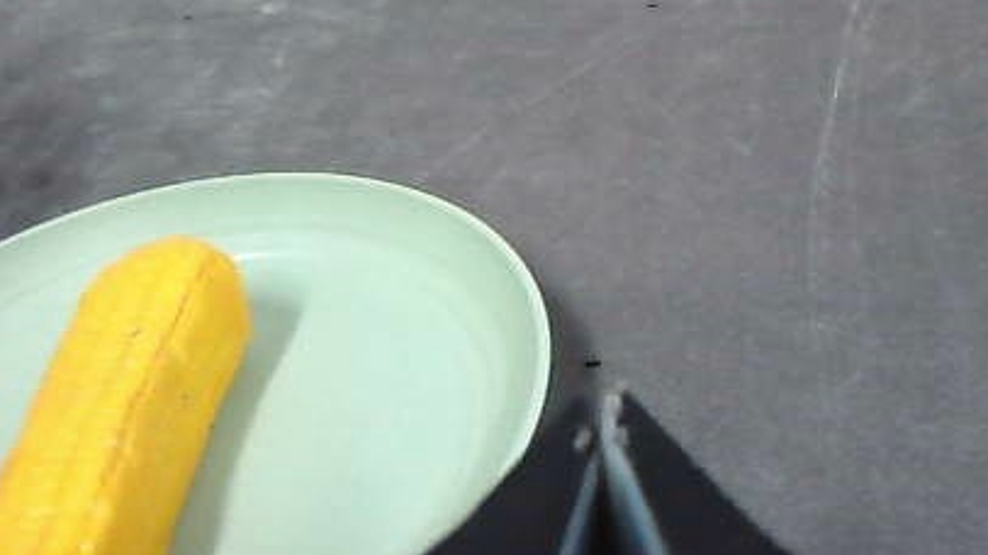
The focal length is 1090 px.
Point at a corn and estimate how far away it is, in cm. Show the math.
Position in the image: (74, 541)
Edge pixels: (25, 429), (185, 494)
Size in pixels = √((185 − 25)² + (494 − 429)²) = 173 px
Actual size ≈ 3.9 cm
Distance = focal length × actual size / size in pixels = 1090 × 3.9 / 173 = 24.6 cm
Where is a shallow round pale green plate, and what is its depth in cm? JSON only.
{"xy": [380, 407], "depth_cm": 29.9}
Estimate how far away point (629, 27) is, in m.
0.49
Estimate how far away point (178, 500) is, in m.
0.27
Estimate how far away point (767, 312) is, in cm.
32.6
